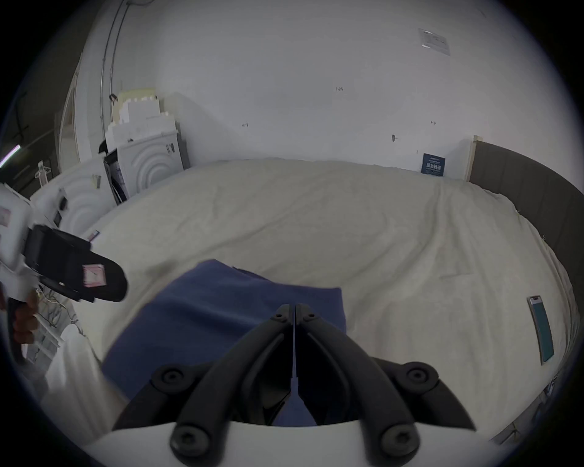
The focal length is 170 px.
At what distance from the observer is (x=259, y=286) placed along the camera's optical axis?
0.655 feet

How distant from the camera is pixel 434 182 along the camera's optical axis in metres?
0.58

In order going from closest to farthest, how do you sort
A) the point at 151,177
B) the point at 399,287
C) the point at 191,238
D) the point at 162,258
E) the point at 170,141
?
the point at 399,287 → the point at 162,258 → the point at 191,238 → the point at 151,177 → the point at 170,141

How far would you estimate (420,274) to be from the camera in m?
0.21

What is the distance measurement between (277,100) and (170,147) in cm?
88.1

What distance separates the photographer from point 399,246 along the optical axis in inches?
10.55

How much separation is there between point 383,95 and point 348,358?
120.9cm

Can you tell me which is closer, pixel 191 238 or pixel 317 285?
pixel 317 285

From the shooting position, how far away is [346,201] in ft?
1.38

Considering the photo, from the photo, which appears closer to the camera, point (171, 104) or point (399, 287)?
point (399, 287)

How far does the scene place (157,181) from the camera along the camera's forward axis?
987mm

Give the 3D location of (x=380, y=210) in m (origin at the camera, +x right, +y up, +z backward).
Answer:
(0.209, 0.055, -0.378)

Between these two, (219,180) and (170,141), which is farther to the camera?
(170,141)

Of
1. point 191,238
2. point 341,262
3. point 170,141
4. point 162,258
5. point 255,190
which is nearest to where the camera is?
point 341,262

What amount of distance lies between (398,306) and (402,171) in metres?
0.83

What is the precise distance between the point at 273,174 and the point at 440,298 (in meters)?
0.67

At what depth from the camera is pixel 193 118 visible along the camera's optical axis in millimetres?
1081

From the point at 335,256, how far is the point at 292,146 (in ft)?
3.26

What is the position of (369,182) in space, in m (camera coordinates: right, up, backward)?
(0.269, 0.179, -0.555)

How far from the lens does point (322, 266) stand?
24.8 cm

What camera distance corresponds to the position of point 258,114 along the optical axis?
3.220 ft

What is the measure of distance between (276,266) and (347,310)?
118 millimetres

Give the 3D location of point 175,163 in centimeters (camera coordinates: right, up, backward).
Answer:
(-93.2, 56.2, -112.7)
